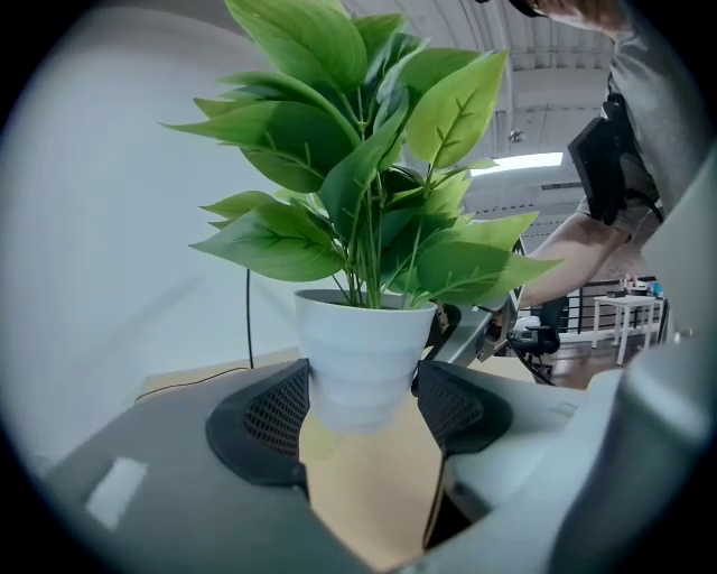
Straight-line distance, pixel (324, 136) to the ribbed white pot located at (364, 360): 104 mm.
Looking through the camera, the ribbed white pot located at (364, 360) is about 73 mm away.
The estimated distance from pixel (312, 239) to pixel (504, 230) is 101 mm.
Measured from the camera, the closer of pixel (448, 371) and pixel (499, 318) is pixel (448, 371).
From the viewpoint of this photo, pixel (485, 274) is 75 mm away.
